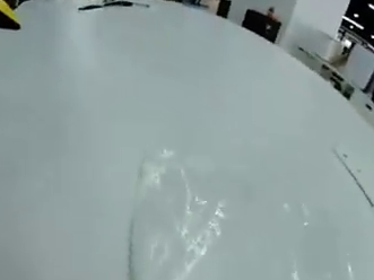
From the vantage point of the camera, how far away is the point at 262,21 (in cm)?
224.6

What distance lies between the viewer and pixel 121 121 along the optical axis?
0.763ft

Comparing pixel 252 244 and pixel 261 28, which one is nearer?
pixel 252 244

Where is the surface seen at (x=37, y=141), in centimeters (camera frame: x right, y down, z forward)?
(-12.9, -0.5, 18.1)

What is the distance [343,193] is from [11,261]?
0.37 m

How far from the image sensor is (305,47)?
2320 mm

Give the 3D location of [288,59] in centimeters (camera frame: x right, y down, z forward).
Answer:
(43.8, -36.3, 91.5)

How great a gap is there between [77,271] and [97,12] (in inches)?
32.42

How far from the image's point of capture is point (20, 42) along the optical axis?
0.38 metres

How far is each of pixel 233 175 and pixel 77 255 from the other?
15.1 centimetres

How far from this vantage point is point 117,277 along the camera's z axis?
11.6cm

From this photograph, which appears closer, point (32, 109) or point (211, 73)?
point (32, 109)

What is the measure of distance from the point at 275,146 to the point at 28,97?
30.0cm

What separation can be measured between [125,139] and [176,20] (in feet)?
2.44

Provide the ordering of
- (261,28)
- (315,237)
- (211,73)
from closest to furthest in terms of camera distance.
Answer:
(315,237), (211,73), (261,28)

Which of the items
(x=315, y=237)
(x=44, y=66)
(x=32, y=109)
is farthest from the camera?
(x=44, y=66)

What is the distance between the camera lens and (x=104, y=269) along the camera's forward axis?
0.12m

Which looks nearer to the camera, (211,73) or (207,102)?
(207,102)

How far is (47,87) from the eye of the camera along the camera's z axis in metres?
0.25

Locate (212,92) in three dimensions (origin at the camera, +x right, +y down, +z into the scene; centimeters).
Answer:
(4.0, -7.2, 35.1)

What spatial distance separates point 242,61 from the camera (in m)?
0.57

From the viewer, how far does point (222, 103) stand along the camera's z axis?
0.33 meters

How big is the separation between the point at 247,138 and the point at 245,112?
0.219 ft
